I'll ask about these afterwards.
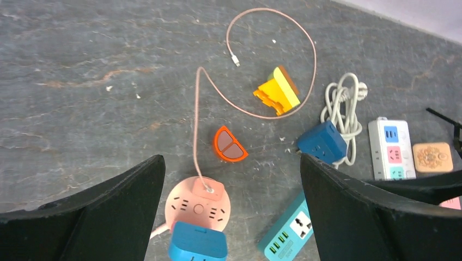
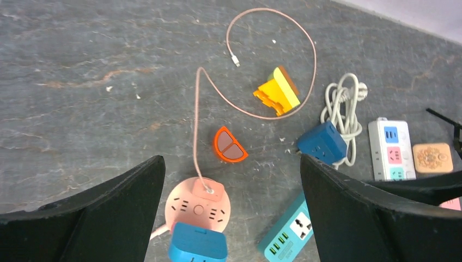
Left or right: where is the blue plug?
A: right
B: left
A
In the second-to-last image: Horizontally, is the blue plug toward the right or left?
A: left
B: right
B
